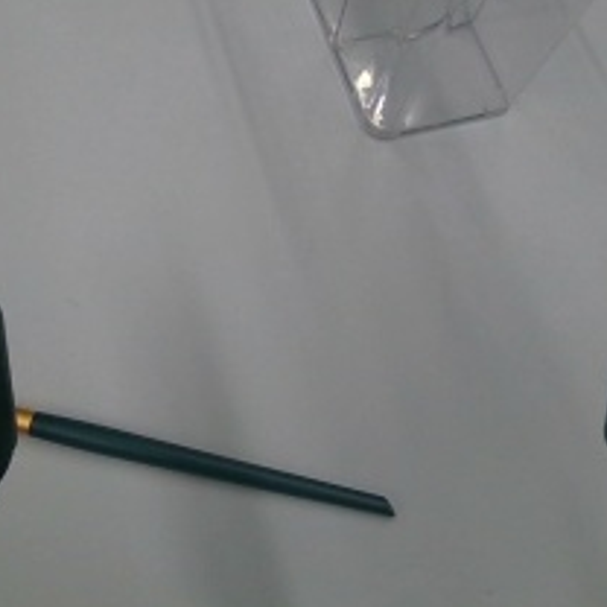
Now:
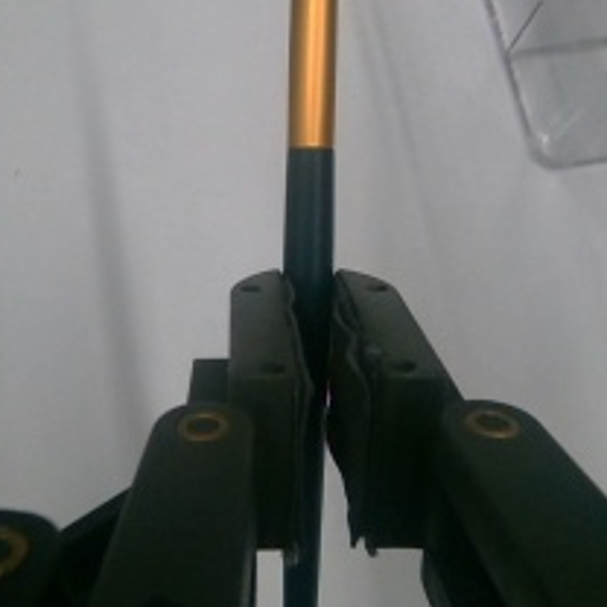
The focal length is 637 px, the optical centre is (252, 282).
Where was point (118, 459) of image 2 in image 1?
out of view
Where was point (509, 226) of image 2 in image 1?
[349, 192]
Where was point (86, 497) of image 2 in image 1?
out of view
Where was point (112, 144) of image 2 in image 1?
out of view
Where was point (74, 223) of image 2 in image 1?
out of view
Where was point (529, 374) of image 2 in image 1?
[379, 323]
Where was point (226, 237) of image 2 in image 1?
[84, 223]
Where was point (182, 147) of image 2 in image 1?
[38, 145]
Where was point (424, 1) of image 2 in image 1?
[258, 5]
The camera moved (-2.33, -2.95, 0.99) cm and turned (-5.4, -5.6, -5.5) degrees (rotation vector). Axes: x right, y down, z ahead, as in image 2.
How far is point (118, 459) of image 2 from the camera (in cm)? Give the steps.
Same point in image 1: out of view, so can't triangulate
Estimated depth ~ 18.4 cm
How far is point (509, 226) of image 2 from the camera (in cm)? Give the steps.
Same point in image 1: (349, 192)
Lens distortion: small
With the camera's turn undone = (349, 192) rotated by (5.4, 5.6, 5.5) degrees = (428, 140)
Shift in y = 140 - 226 = -86 px
Pixels from centre = 140 - 282 = -142 px
Depth = (focal length * move down - pixels from centre * move ahead) / shift = (637 * (-2.95) - (-142) * 0.99) / (-86) = (-1879.15 - (-140.58)) / (-86) = -1738.57 / (-86) = 20.2 cm
